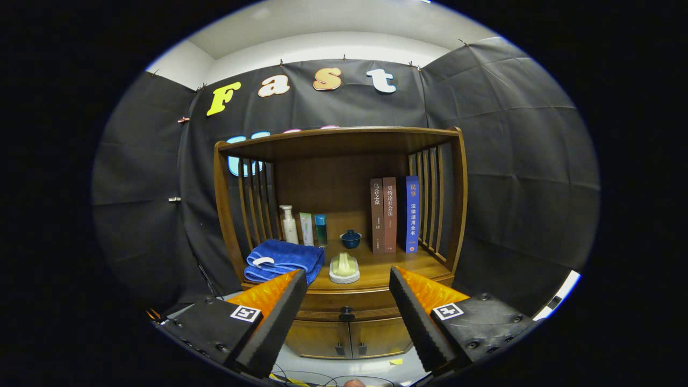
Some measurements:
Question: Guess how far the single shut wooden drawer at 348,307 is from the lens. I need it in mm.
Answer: 339 millimetres

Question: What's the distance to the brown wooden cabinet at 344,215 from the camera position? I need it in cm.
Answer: 68.0 centimetres

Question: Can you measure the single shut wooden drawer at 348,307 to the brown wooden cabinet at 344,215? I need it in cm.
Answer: 40.6 centimetres

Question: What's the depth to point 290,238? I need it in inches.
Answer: 22.7 inches

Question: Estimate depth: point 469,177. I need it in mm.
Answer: 794 millimetres

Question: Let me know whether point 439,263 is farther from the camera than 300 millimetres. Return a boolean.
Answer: true

